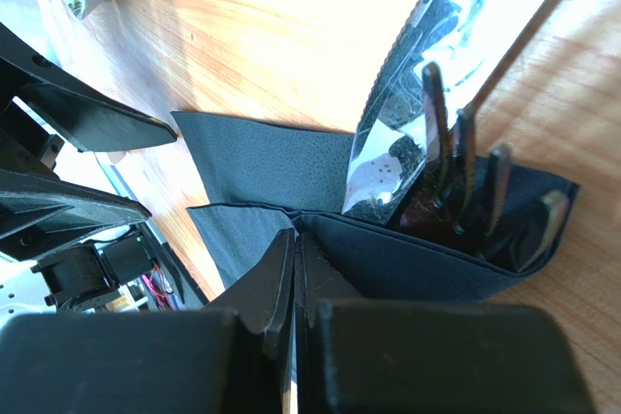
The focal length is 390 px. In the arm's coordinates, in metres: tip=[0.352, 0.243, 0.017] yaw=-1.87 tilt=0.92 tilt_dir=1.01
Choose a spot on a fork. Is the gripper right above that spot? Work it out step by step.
Fork: pixel (469, 172)
Where the gripper would land: (301, 234)
Gap right in the picture ≈ 0.055 m
Gap up in the picture ≈ 0.061 m
Picture right, in the arm's axes = (cos(yaw), sin(yaw)) = (cos(-1.87), sin(-1.87)) = (-0.295, -0.956)
Picture up, in the arm's axes = (-sin(yaw), cos(yaw)) = (0.956, -0.295)
Move = gap right × picture right + gap up × picture up = 0.055 × (-0.295, -0.956) + 0.061 × (0.956, -0.295) = (0.042, -0.071) m
Goal = tip + move = (0.352, 0.243) + (0.042, -0.071) = (0.394, 0.172) m
Length of the move = √(0.042² + (-0.071)²) = 0.082 m
Lined up (within 0.02 m)? 0.082 ≥ 0.02, so no
